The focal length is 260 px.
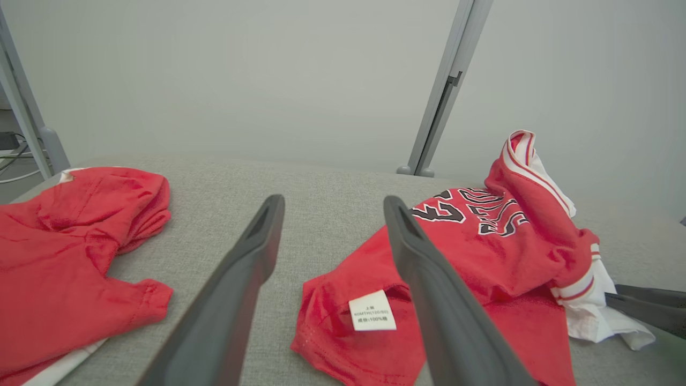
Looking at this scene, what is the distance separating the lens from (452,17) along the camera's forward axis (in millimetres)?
554

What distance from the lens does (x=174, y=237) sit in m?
0.251

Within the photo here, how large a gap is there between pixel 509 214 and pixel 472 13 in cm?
48.2

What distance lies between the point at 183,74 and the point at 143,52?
0.092m

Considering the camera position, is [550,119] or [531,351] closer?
[531,351]

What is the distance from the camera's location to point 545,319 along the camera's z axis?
8.41 inches

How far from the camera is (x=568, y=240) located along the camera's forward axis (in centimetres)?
23.9

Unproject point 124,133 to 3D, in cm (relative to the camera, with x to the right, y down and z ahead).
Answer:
(-57.5, -13.9, 67.6)

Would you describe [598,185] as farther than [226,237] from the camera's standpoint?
Yes

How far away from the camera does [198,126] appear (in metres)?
0.670

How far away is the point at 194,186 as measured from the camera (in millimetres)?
328

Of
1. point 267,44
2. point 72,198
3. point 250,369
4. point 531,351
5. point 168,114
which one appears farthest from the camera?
point 168,114

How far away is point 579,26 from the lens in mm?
560

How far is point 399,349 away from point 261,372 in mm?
95

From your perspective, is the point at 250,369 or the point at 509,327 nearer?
the point at 250,369

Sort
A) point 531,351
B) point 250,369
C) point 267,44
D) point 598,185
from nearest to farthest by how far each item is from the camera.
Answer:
point 250,369 → point 531,351 → point 267,44 → point 598,185

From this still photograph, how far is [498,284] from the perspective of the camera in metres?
0.214

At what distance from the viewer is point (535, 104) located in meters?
0.655

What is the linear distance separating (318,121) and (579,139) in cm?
72.1

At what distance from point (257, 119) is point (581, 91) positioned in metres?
0.823

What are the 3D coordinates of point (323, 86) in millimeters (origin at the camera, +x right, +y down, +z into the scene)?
(-43, -238, 625)

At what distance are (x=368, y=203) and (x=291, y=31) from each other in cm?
44.5

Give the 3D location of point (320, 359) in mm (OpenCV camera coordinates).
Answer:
(-14, 114, 169)
